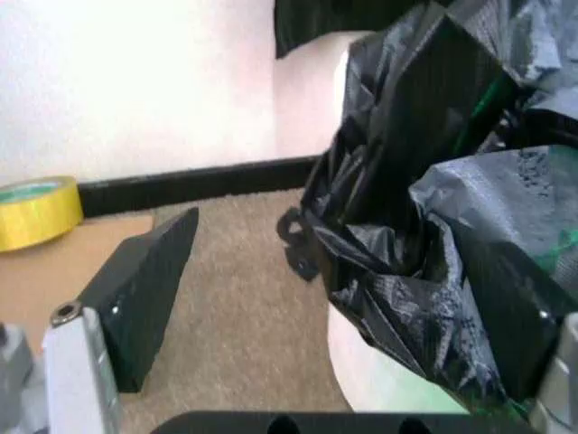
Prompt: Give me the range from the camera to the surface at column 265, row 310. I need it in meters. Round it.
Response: 0.43

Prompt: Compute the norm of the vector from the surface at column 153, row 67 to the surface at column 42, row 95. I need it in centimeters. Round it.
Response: 16

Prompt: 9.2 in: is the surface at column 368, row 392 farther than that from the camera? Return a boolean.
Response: True

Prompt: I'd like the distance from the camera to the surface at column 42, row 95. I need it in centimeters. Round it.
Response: 42

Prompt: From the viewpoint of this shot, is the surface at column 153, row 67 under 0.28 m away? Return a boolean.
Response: False

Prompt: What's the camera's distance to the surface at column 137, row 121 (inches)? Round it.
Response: 18

